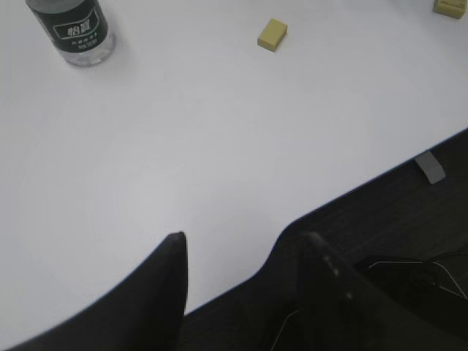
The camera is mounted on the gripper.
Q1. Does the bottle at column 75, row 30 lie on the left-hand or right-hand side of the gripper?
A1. left

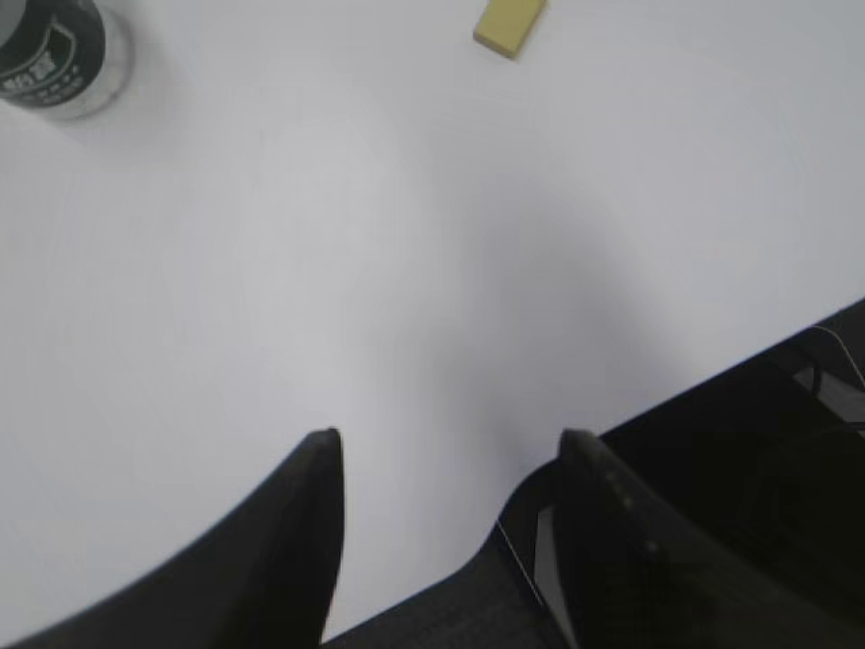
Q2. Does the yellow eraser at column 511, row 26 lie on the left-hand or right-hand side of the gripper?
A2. right

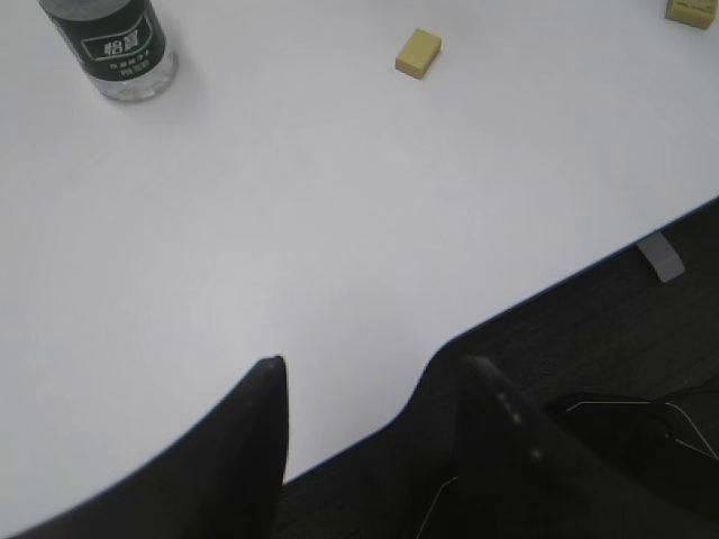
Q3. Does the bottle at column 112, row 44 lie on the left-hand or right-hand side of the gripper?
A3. left

